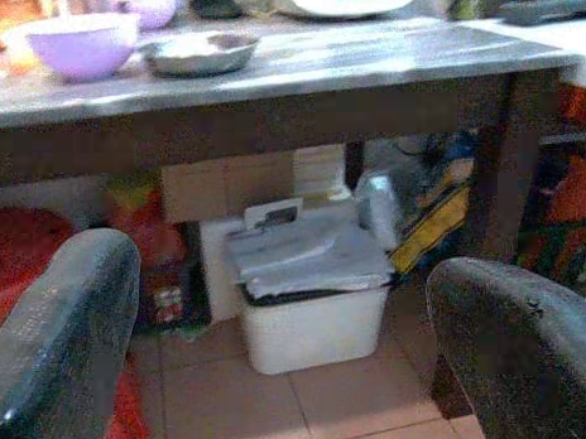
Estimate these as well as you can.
From the camera's point of view, which is nearer: pixel x=358, y=202 or pixel x=313, y=13? Reply in plain English.
The nearer one is pixel x=313, y=13.
From where the camera is, is pixel x=360, y=252 the more distant one compared to pixel x=500, y=247?
yes
What's the z-distance of pixel x=359, y=348 from the camera? Reply in plain English.
About 115.4 cm.
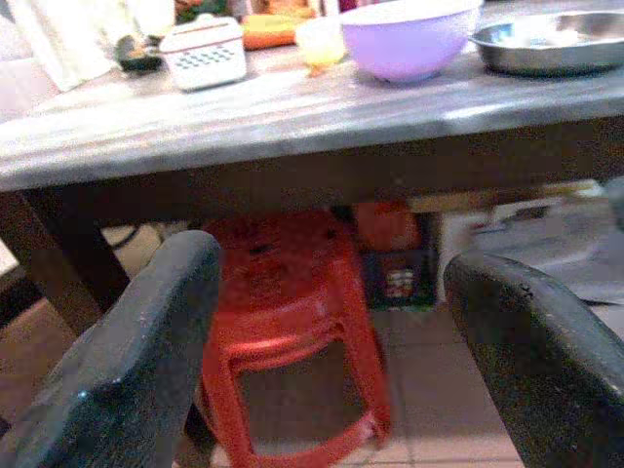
From the camera's point of view, which is nearer: pixel x=466, y=305 or pixel x=494, y=50? Reply in plain English.
The nearer one is pixel x=466, y=305.
From where the camera is, is pixel x=378, y=421 the more distant one compared to pixel x=561, y=165?
yes
What's the z-distance of pixel x=139, y=24 from the camera? Reply in plain English.
About 90.2 cm.
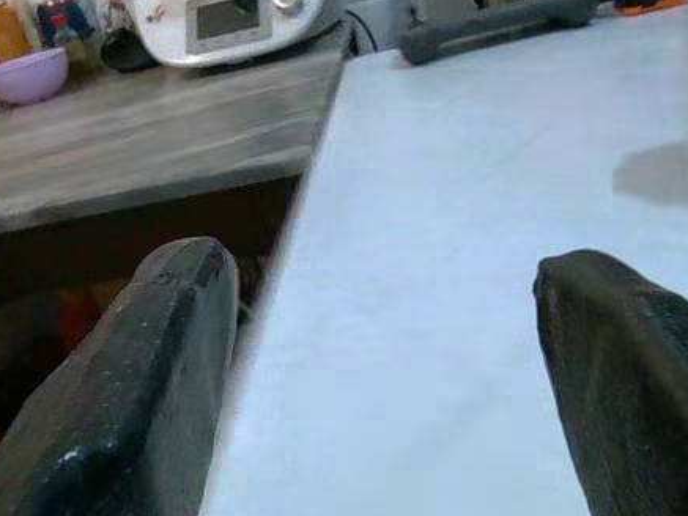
From the camera's point of view, which is nearer: pixel x=567, y=316 or pixel x=364, y=496? Reply in plain English.
The nearer one is pixel x=567, y=316.
From where the camera is, is pixel x=62, y=175 the more distant one compared to pixel x=133, y=339?
yes
What's the z-distance of pixel x=384, y=331 from the camera? Reply in plain English.
About 25.1 cm.
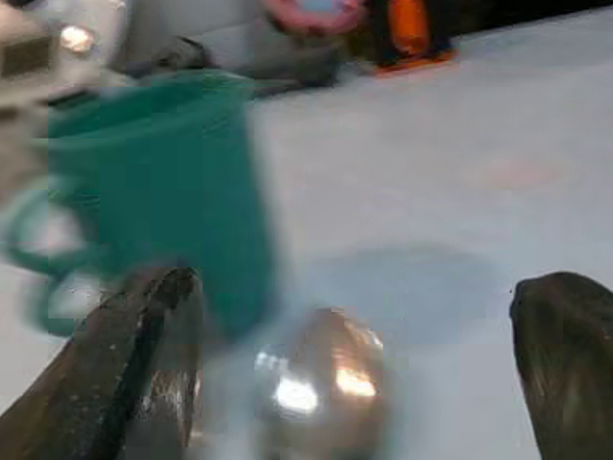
From the camera's point of view, which is nearer: pixel x=449, y=24 or pixel x=216, y=427? Reply in plain English.
The nearer one is pixel x=216, y=427.
From where the camera is, is pixel x=150, y=280 the more distant one compared to pixel x=277, y=28?
no
What's the z-distance of pixel x=592, y=353 from the camera? Reply in plain English.
About 7.5 cm.
